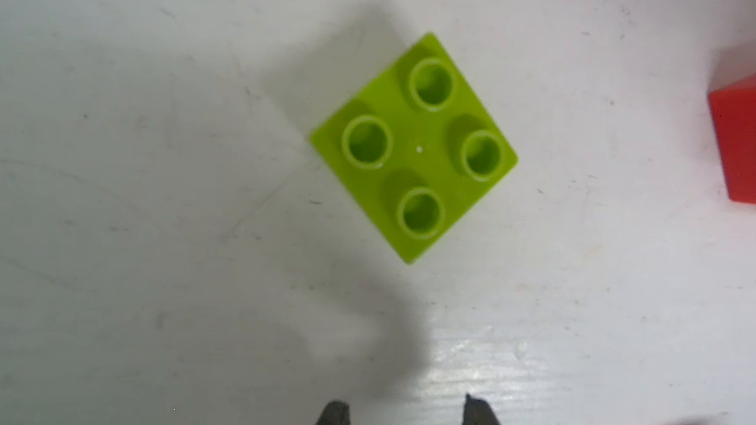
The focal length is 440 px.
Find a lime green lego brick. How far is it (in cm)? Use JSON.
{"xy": [413, 147], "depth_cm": 8.6}
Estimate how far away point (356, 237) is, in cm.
10.4
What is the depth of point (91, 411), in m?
0.093
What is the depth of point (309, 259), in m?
0.102
